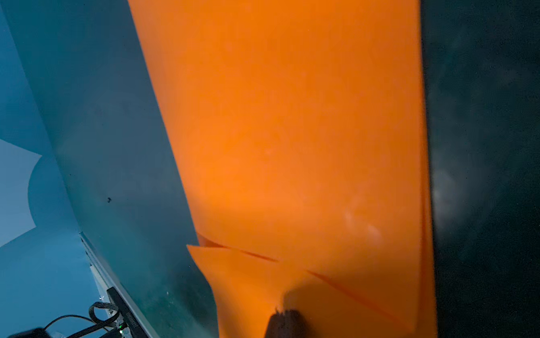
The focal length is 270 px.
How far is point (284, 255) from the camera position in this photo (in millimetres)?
89

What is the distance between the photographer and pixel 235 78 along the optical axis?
7.7 centimetres

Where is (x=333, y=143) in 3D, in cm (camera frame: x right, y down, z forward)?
(1.5, -0.5, 6.2)

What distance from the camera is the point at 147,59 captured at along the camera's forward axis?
0.112 m

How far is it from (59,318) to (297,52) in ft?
2.443

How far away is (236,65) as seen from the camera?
75 mm

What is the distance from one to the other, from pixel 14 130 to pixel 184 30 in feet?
1.893

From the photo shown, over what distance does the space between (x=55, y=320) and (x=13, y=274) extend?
11.7 cm

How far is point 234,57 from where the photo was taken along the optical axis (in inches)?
2.92

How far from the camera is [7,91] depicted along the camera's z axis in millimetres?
471

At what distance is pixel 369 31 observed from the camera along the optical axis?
4.9 cm

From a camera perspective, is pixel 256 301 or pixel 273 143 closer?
pixel 273 143

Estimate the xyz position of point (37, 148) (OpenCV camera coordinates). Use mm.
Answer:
(-423, -35, 509)

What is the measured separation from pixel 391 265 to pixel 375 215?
0.012 metres

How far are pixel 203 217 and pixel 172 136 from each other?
0.036 metres

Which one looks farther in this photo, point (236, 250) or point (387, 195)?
point (236, 250)

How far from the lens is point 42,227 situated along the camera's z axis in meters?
0.539

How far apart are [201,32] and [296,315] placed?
8.6 centimetres

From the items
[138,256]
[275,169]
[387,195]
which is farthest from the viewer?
[138,256]

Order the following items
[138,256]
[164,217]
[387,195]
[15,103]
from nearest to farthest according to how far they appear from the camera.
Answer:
[387,195] < [164,217] < [138,256] < [15,103]

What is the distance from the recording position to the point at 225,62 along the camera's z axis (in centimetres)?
7.7

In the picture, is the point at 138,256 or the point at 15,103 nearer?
the point at 138,256

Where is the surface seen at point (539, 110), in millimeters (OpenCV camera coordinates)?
(39, -8, 38)
